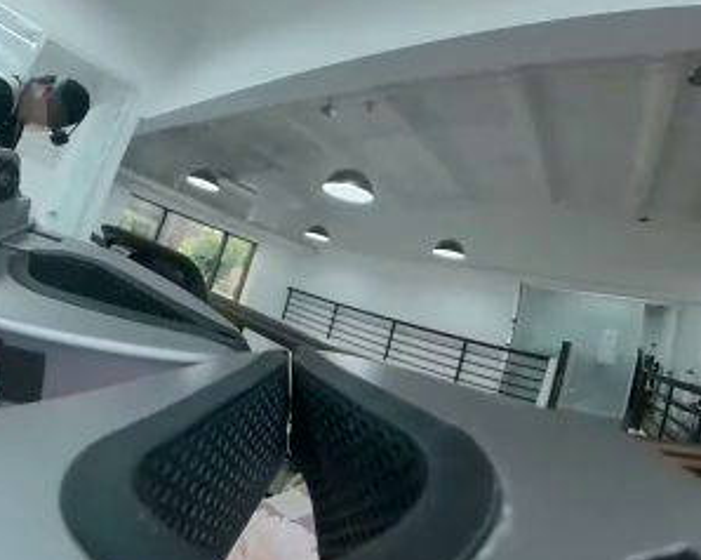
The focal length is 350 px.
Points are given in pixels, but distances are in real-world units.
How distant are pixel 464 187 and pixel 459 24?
5.261m

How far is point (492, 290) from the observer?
24.113 ft

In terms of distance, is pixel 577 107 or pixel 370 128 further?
pixel 370 128

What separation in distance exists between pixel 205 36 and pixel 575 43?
3.316 metres

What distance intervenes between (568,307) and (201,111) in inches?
296.58

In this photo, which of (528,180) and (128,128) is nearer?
(128,128)

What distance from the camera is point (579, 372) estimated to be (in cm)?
685.5

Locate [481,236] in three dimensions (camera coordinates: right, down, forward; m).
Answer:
(2.565, -0.771, 6.952)

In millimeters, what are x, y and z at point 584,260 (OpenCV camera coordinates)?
(4248, -163, 6159)

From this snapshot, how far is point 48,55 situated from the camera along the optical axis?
2300mm

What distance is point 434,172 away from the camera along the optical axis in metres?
5.740

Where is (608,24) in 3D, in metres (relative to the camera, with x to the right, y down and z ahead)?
(1.023, -0.861, 0.990)

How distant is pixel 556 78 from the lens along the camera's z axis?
3.212m

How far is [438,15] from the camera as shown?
136.6 centimetres

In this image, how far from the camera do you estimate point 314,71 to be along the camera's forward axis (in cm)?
175.0

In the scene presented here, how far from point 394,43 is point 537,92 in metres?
2.971

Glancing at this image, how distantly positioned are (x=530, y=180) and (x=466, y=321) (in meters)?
3.105

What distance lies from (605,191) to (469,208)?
2564mm

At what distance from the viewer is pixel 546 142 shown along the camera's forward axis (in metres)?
4.375

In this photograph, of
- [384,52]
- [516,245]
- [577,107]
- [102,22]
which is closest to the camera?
[384,52]

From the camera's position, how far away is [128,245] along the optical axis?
732 millimetres

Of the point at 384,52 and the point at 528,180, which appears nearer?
the point at 384,52

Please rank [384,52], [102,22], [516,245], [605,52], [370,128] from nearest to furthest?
1. [605,52]
2. [384,52]
3. [102,22]
4. [370,128]
5. [516,245]
